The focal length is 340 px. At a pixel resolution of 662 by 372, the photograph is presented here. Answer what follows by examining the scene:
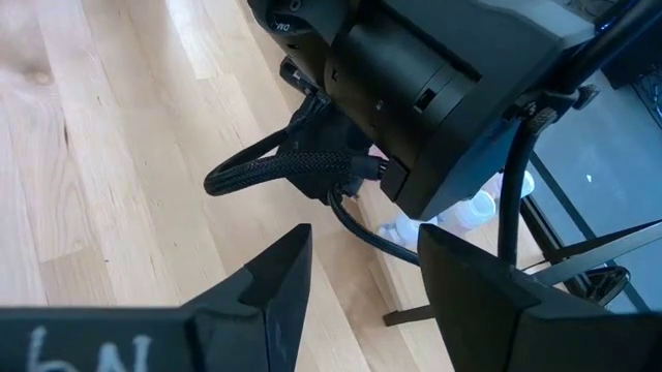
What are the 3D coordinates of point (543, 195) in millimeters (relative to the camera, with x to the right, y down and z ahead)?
(1092, 59, 1713)

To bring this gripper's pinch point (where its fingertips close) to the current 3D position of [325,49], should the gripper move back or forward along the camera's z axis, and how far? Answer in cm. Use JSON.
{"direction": "forward", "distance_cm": 2.8}

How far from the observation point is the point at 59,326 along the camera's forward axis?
0.03 m

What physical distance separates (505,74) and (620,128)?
108.35 inches

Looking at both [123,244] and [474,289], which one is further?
[123,244]

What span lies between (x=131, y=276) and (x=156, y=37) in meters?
0.29

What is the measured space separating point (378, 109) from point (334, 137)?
0.324 feet

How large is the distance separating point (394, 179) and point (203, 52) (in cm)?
40.3

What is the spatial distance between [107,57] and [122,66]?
0.02m

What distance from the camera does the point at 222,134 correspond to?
1.281ft

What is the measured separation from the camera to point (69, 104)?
1.164 feet

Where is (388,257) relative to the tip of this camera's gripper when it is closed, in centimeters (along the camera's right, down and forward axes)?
(4.6, 5.5, 22.5)

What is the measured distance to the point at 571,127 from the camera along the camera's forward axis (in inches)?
78.79

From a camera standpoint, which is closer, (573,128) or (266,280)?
(266,280)

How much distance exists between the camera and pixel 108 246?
311mm

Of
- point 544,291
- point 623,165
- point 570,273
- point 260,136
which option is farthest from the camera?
point 623,165

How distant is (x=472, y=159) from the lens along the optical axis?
0.333 ft

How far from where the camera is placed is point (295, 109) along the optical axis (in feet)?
1.42

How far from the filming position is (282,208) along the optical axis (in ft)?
1.23

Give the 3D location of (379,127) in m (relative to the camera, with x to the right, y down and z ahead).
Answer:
(0.016, -0.019, 0.110)

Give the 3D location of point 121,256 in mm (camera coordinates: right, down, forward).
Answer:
(-196, 68, 311)

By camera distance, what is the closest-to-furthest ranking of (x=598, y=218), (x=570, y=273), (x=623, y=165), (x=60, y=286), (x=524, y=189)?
1. (x=570, y=273)
2. (x=60, y=286)
3. (x=524, y=189)
4. (x=598, y=218)
5. (x=623, y=165)

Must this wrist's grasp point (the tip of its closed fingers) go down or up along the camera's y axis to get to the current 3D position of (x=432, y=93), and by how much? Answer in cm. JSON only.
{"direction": "up", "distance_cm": 4.4}

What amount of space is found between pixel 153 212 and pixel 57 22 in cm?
26.7

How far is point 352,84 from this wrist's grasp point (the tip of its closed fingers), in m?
0.05

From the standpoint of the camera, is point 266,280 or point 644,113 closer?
point 266,280

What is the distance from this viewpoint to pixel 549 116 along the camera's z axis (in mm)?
107
